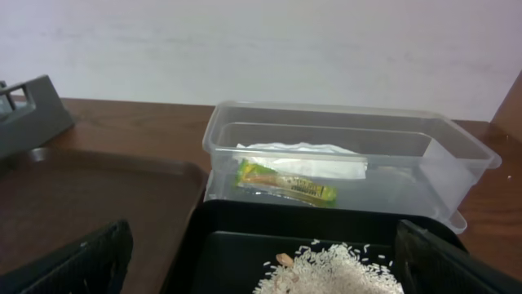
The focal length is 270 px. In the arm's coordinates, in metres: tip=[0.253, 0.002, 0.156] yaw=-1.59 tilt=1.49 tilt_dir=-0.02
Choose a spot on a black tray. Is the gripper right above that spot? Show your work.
Black tray: at (240, 232)
Where the gripper would land: below the image
Offset right in the image ≈ -0.020 m
Offset up in the image ≈ 0.152 m
Image right, in the arm's axes = (cos(yaw), sin(yaw)) = (cos(-1.59), sin(-1.59)) = (-0.019, -1.000)
Image up, in the arm's axes = (-sin(yaw), cos(yaw)) = (1.000, -0.019)
Move = offset right × image right + offset up × image up = -0.020 × (-0.019, -1.000) + 0.152 × (1.000, -0.019) = (0.152, 0.017) m
Goal = tip + move = (0.253, 0.002) + (0.152, 0.017) = (0.405, 0.019) m
Distance to move = √(0.152² + 0.017²) = 0.153 m
Lined up (within 0.02 m)? 0.153 ≥ 0.02, so no
